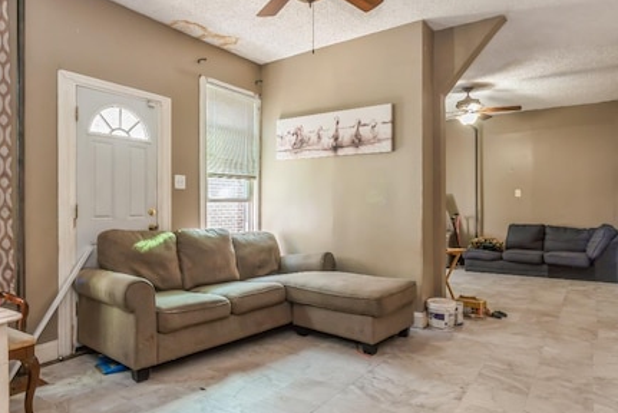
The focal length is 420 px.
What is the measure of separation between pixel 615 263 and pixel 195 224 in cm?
609

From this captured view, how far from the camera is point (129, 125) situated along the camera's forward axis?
3.59 meters

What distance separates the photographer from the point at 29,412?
2.08m

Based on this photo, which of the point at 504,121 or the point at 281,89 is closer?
the point at 281,89

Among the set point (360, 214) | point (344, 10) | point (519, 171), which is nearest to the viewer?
point (344, 10)

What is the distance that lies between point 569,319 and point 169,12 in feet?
16.0

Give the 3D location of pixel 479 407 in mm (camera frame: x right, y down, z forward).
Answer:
(961, 1147, 2509)

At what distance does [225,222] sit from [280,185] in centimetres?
78

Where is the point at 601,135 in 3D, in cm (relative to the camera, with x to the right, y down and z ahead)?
(466, -114, 718)

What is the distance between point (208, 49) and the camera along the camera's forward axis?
438 cm

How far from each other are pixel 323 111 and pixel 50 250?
9.78 feet

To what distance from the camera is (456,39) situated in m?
4.16

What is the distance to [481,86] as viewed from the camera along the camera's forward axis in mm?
6191

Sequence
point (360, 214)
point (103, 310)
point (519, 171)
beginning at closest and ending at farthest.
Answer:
point (103, 310) → point (360, 214) → point (519, 171)

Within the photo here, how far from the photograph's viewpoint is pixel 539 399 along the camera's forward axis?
264 centimetres

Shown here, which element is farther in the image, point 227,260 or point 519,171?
point 519,171

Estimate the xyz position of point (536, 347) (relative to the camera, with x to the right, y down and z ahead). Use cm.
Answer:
(182, 114, 358)

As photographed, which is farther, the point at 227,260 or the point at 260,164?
the point at 260,164

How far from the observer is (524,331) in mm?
4024

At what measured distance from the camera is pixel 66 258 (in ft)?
10.2

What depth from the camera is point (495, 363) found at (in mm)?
3208

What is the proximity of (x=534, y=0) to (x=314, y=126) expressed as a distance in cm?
222

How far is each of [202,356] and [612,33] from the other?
16.2 feet
